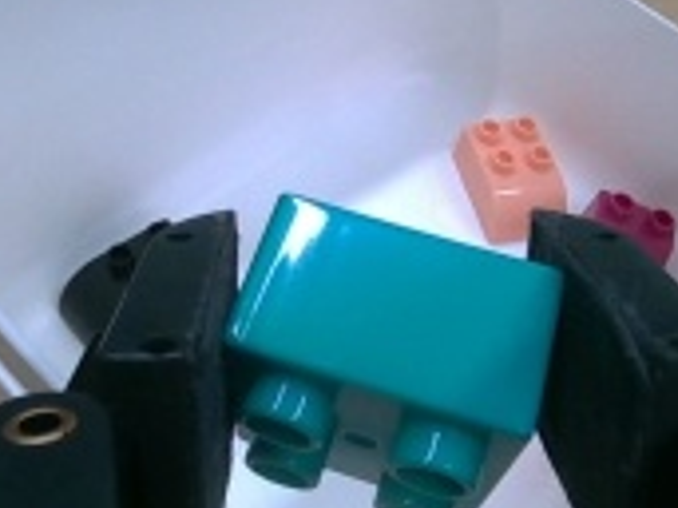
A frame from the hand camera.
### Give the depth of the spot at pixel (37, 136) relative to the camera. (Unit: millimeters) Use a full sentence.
The distance from the camera to the spot at pixel (37, 136) is 250 millimeters.

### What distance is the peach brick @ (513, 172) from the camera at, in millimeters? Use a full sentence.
Seen from the camera, the peach brick @ (513, 172) lies at a depth of 346 millimeters.

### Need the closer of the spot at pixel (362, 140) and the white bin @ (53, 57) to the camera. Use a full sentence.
Of the spot at pixel (362, 140) and the white bin @ (53, 57), the camera is closer to the white bin @ (53, 57).

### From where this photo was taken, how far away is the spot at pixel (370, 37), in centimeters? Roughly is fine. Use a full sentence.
The range from the camera to the spot at pixel (370, 37) is 36 centimeters.

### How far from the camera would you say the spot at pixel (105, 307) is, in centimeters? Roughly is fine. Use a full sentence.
In this image, the depth of the spot at pixel (105, 307) is roughly 28 centimeters.

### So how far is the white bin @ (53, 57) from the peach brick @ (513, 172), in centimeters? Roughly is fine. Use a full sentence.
The estimated distance from the peach brick @ (513, 172) to the white bin @ (53, 57) is 19 centimeters.

